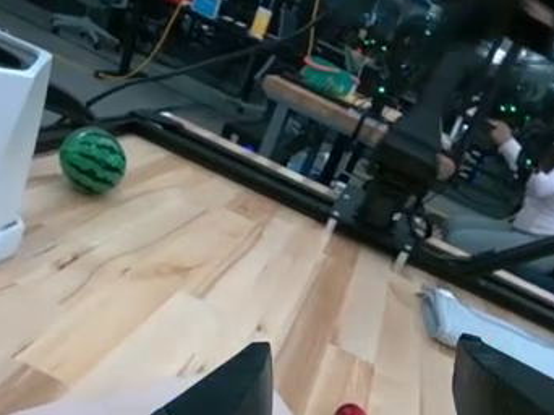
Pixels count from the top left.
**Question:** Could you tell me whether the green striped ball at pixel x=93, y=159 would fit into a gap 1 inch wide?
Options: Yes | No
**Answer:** No

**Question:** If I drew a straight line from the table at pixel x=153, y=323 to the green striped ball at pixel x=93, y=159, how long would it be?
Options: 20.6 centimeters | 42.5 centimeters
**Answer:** 20.6 centimeters

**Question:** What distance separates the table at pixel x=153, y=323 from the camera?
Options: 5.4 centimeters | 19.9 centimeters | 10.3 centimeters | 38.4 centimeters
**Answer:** 38.4 centimeters

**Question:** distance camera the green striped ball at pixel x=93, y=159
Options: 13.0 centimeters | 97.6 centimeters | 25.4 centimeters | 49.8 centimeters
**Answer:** 49.8 centimeters

